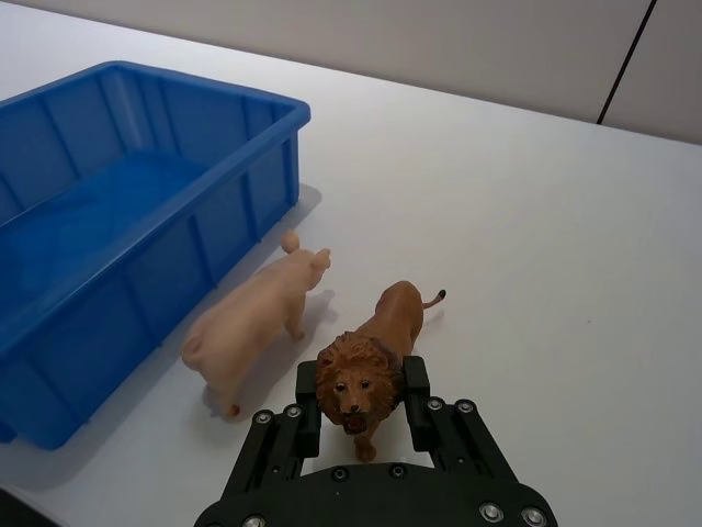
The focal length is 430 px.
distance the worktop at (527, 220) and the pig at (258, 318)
23.2 cm.
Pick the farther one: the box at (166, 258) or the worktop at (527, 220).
The worktop.
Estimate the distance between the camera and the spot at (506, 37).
45.3 cm.
